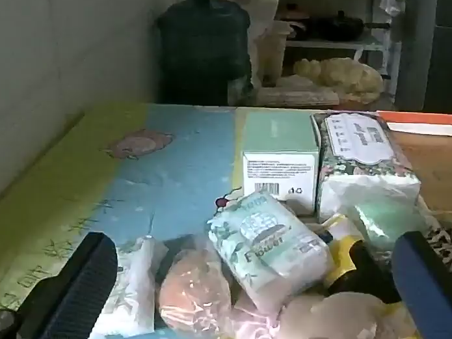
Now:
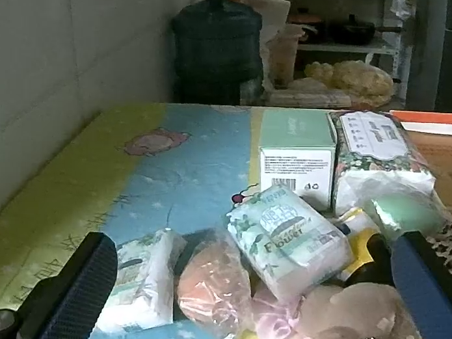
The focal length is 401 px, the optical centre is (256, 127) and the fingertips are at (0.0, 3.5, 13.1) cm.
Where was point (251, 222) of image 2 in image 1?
[231, 230]
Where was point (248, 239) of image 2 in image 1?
[229, 248]
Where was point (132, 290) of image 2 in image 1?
[113, 298]
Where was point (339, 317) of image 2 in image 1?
[319, 327]
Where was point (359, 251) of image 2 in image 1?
[341, 259]
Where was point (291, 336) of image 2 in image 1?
out of view
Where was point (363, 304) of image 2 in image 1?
[343, 314]
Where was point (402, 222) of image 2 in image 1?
[386, 228]
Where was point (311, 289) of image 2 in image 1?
[291, 299]
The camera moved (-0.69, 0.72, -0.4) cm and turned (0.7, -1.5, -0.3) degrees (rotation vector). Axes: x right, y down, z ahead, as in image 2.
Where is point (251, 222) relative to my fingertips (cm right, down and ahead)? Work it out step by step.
Match in image 1: (231, 230)
Lens distortion: small
Without the rotation = (231, 230) rotated by (-0.7, 1.5, 0.3) degrees = (241, 235)
Shift in y = 235 - 222 = 13 px
Pixels from centre = 235 - 127 = 108 px
Depth = (focal length * move down - pixels from centre * move ahead) / shift = (401 * 0.72 - 108 * (-0.4)) / 13 = (288.72 - (-43.2)) / 13 = 331.92 / 13 = 25.5 cm
Right of the camera: about -0.3 cm
Down from the camera: about 6.2 cm
Offset = (right, down, depth) - fingertips = (-0.3, 6.2, 25.5) - (0.0, 3.5, 13.1) = (-0.3, 2.7, 12.4) cm
Between the fingers? no
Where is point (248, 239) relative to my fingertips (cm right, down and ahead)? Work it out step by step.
Match in image 1: (229, 248)
Lens distortion: small
Without the rotation = (229, 248) rotated by (-0.7, 1.5, 0.3) degrees = (239, 253)
Shift in y = 253 - 239 = 14 px
Pixels from centre = 253 - 127 = 126 px
Depth = (focal length * move down - pixels from centre * move ahead) / shift = (401 * 0.72 - 126 * (-0.4)) / 14 = (288.72 - (-50.4)) / 14 = 339.12 / 14 = 24.2 cm
Right of the camera: about -0.5 cm
Down from the camera: about 7.0 cm
Offset = (right, down, depth) - fingertips = (-0.5, 7.0, 24.2) - (0.0, 3.5, 13.1) = (-0.5, 3.5, 11.1) cm
Between the fingers? no
